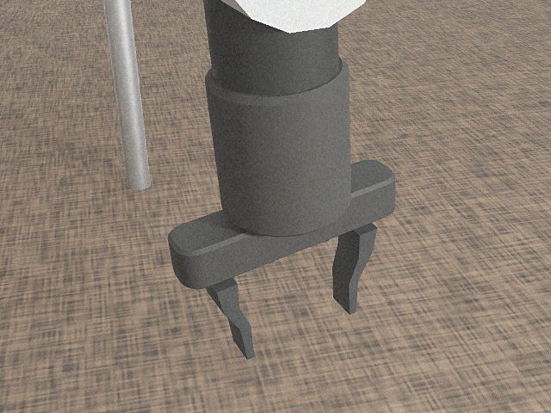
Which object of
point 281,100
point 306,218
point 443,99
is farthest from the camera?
point 443,99

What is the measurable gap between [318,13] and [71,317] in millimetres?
448

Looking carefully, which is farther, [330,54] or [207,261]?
[207,261]

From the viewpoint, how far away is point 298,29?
29.7 cm

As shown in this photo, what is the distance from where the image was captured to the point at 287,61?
32.2 centimetres

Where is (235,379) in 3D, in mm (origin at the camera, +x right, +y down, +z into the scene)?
(-32, 137, 581)

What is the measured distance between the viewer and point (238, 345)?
0.435 m

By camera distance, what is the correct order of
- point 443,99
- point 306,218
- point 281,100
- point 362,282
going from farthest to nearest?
1. point 443,99
2. point 362,282
3. point 306,218
4. point 281,100

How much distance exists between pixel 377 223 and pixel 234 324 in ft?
1.344

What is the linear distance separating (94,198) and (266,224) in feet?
1.755

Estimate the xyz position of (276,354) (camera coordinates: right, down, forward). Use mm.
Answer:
(1, 123, 606)

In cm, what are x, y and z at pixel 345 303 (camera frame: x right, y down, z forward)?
(4.3, 6.0, 45.5)

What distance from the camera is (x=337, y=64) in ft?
1.125

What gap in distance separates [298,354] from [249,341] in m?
0.192

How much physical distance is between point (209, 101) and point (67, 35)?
4.078 ft

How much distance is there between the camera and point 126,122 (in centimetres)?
83.5

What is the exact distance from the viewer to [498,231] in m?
0.775

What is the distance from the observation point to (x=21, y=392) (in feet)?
1.877

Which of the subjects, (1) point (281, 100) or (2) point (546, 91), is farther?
(2) point (546, 91)

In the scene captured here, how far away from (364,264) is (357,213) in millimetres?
43

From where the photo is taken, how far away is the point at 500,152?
3.116 feet

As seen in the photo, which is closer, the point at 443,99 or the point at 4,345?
the point at 4,345

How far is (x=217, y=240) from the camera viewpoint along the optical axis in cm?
37.4
